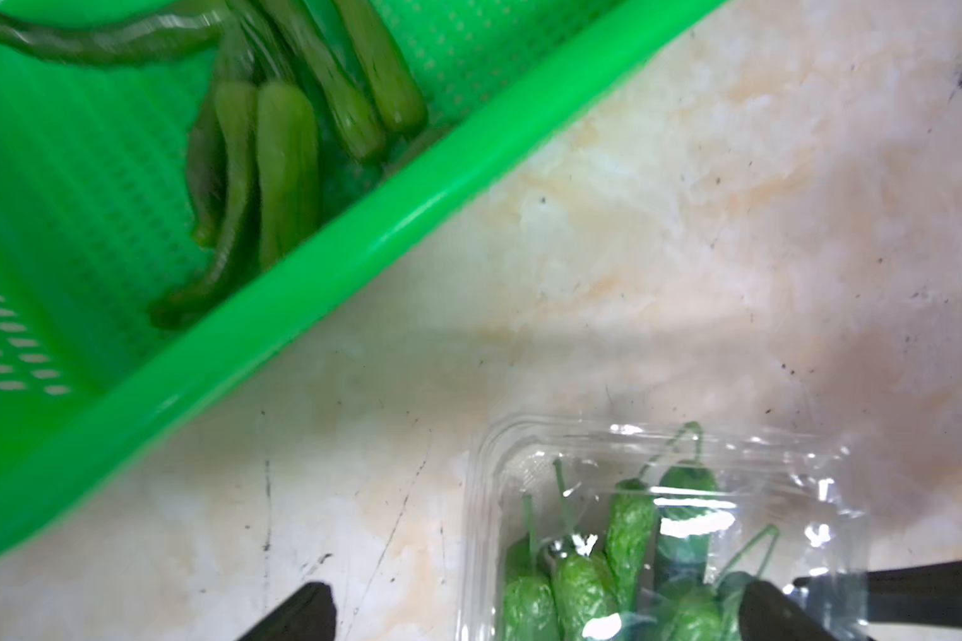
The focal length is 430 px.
wrist frame vert delta from the gripper axis to the green basket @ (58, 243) ... up: 1.9 inches
the green basket offset from gripper (L/R) ... left: 8.3 inches
the green basket ahead of fingertips along the gripper's axis ... 5.1 inches
